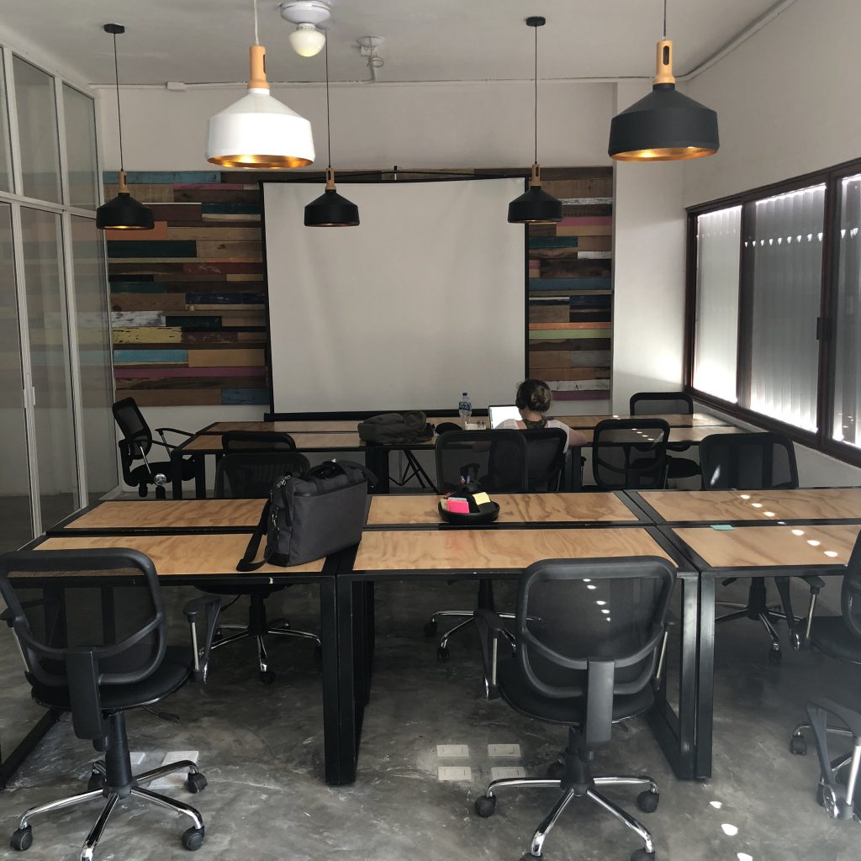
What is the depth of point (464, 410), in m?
6.617
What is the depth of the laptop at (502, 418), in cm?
576.6
